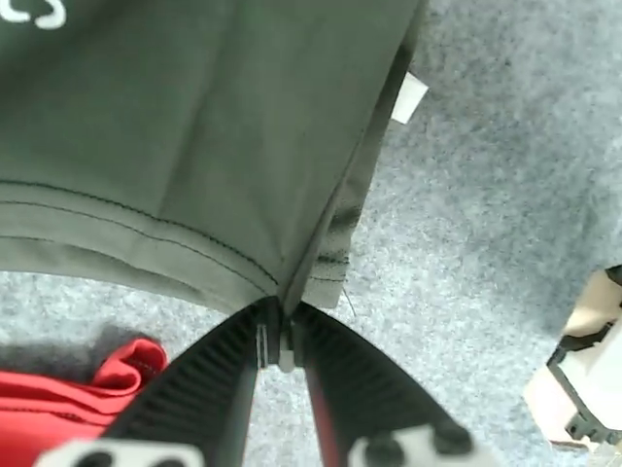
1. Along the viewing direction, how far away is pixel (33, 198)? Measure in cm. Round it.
~14 cm
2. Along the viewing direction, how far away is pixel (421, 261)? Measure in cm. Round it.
~18 cm
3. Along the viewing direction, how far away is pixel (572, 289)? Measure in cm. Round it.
~20 cm
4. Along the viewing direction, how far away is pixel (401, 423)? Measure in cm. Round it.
~8 cm
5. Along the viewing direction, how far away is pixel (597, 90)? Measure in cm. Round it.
~17 cm
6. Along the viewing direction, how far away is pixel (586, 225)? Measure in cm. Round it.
~19 cm
